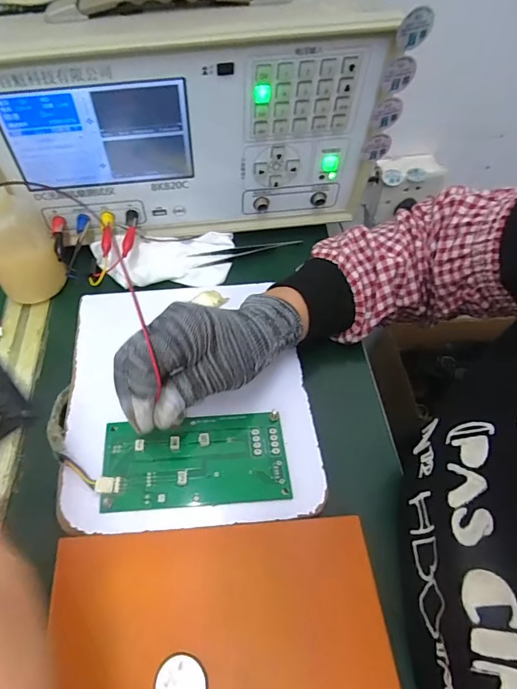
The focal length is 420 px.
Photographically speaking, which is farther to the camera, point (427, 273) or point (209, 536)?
point (427, 273)

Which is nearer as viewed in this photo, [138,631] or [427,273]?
[138,631]

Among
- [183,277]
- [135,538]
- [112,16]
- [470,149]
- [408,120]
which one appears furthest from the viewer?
[470,149]

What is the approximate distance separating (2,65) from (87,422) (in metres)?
0.277

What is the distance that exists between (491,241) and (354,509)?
230 millimetres

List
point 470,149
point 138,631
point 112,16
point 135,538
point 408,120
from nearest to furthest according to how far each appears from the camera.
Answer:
point 138,631
point 135,538
point 112,16
point 408,120
point 470,149

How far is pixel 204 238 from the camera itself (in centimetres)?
43.1

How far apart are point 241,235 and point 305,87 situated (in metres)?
0.153

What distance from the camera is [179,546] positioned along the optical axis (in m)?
0.278

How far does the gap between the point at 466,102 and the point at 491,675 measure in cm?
58.8

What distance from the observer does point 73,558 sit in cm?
26.2

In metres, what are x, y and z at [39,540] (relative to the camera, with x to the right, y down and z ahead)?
(-0.166, 0.146, 0.300)

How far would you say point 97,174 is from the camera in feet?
1.196

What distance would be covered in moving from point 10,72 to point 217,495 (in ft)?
1.143

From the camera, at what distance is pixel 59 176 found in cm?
35.8

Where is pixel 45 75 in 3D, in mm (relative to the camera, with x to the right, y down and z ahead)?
(-163, -205, 288)

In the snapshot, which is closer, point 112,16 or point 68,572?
point 68,572

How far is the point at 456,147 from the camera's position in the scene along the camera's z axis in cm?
61.8

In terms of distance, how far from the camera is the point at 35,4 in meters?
0.306

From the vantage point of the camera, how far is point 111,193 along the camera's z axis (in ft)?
1.258

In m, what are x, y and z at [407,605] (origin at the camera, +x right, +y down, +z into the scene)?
(0.086, 0.155, 0.270)

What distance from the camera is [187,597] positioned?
263 mm

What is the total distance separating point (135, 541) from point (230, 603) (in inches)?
2.82
